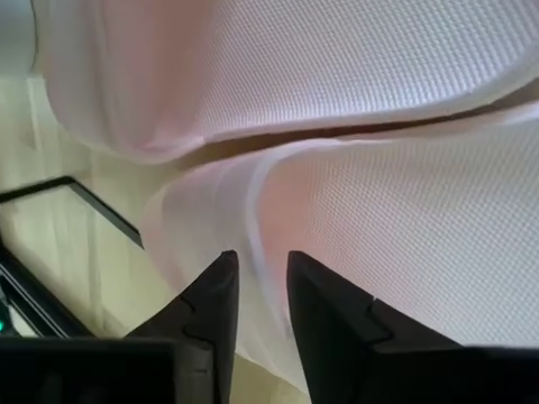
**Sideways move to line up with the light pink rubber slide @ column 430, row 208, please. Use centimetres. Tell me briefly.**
It comes to 6.2 cm to the right.

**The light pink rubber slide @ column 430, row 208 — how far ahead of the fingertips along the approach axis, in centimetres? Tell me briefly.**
About 2.1 cm.

